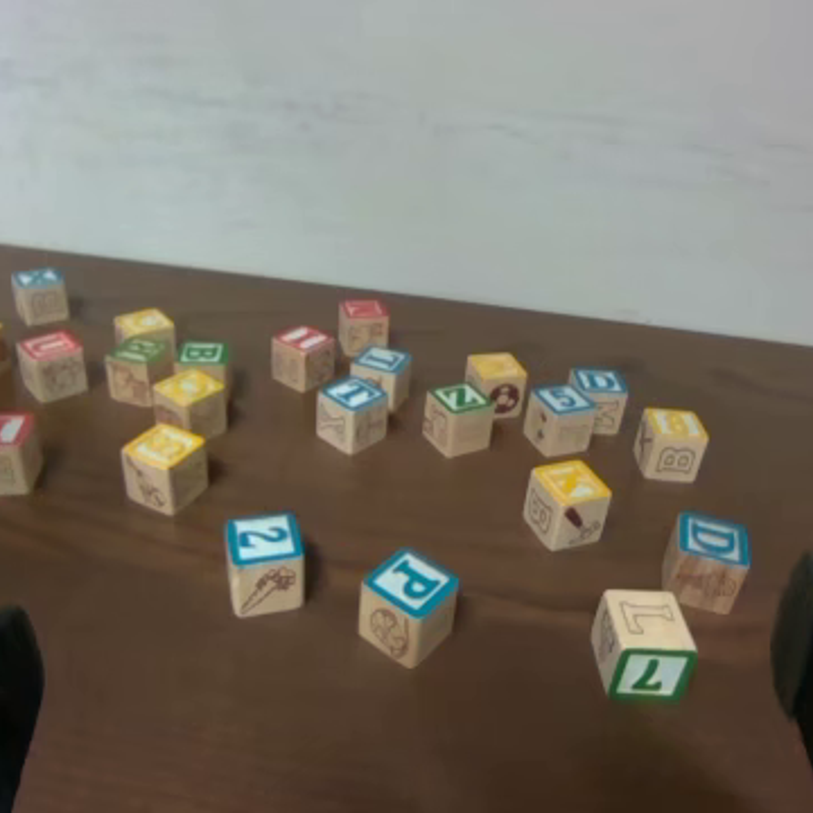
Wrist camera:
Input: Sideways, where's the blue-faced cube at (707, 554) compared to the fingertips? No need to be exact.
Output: Right by 13 cm.
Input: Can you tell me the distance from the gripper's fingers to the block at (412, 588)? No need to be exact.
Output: 20 cm.
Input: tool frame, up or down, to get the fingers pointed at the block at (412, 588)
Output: Down.
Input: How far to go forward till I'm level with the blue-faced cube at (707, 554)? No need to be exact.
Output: 20 cm.
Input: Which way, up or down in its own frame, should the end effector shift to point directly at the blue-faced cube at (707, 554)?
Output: Down.
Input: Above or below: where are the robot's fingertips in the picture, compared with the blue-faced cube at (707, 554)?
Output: Below.
